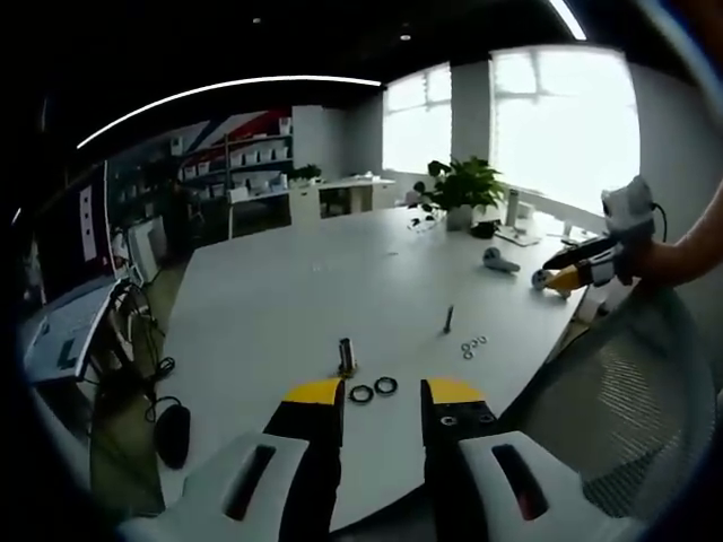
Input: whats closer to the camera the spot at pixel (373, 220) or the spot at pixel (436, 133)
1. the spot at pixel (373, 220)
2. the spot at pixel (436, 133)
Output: 1.
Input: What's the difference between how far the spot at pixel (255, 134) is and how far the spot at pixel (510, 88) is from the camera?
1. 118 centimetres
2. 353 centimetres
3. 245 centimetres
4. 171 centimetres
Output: 3.
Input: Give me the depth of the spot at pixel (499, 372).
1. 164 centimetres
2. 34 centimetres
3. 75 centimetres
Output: 2.
